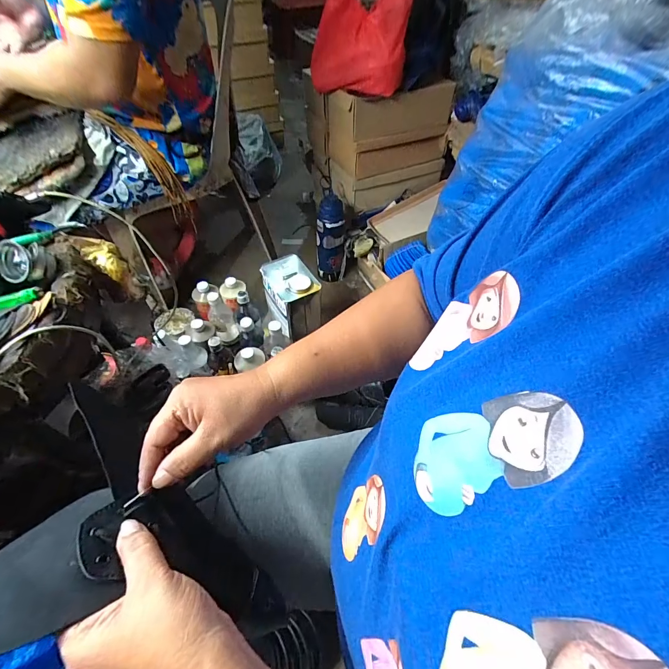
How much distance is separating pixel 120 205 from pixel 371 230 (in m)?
0.67

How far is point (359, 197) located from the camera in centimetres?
108.6

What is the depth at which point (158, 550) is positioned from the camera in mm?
242

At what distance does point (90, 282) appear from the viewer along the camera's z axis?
45.6cm

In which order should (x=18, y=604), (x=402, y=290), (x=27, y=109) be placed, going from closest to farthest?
(x=18, y=604), (x=402, y=290), (x=27, y=109)

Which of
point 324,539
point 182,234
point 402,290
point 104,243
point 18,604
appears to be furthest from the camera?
point 182,234

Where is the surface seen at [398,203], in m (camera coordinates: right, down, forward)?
(0.206, -0.420, 1.136)

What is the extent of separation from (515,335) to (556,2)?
27.31 inches

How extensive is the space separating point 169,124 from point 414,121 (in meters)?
0.66

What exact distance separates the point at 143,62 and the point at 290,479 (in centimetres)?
77.1

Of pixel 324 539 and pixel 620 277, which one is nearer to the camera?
pixel 620 277

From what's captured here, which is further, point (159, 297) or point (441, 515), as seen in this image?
point (159, 297)

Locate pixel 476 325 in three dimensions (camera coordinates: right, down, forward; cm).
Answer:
(9.1, -0.6, 22.8)

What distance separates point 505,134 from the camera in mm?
680

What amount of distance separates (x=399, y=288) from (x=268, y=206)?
4.609 ft

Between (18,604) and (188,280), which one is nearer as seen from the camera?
(18,604)

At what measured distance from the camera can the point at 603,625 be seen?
0.12 m

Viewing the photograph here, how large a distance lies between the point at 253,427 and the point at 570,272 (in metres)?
0.25

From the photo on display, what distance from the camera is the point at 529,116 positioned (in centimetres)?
62.0

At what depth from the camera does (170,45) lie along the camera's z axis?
2.129 ft

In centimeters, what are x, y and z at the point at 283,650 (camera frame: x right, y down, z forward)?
(-8.3, 51.5, 57.7)

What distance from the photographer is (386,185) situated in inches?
43.15

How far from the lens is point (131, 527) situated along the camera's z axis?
258 millimetres
